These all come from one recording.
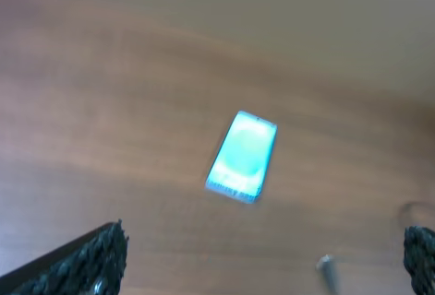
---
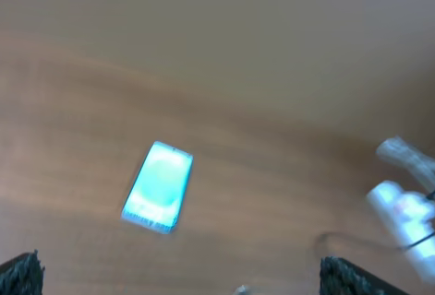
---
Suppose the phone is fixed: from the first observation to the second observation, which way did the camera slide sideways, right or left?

Right.

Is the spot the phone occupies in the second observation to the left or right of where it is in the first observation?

Left.

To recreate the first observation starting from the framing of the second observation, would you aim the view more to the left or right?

Left.

